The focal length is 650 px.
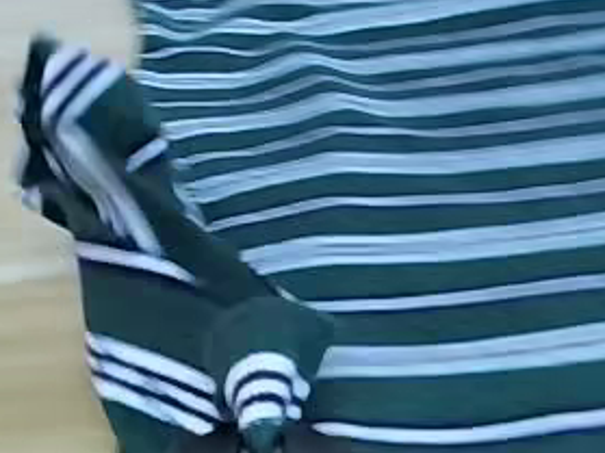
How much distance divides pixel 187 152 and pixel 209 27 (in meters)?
0.087

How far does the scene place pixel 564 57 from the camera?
24.5 centimetres

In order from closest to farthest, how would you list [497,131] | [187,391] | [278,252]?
[187,391] → [278,252] → [497,131]

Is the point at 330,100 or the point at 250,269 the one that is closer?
the point at 250,269

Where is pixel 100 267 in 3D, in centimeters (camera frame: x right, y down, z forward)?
(-4.7, 0.9, 15.0)

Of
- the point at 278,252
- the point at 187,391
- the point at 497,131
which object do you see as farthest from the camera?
the point at 497,131

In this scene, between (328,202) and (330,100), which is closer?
(328,202)

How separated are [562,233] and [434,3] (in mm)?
146

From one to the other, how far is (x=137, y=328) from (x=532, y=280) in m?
0.084

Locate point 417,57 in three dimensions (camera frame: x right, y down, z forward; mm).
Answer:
(38, -55, 246)

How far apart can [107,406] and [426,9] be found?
8.31 inches

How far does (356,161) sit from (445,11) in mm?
107

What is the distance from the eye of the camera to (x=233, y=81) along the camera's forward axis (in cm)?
23.4

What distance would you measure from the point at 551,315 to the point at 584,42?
14.5cm

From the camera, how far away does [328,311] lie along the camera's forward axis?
0.456 feet

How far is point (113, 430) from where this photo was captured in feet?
0.375

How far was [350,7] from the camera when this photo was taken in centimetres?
28.0

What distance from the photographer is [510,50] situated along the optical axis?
0.820 feet

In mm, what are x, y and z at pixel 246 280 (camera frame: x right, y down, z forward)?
(-12, 11, 135)

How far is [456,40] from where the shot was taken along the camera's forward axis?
0.257 meters

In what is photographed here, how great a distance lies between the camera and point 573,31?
0.260 meters

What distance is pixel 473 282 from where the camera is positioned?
145 mm
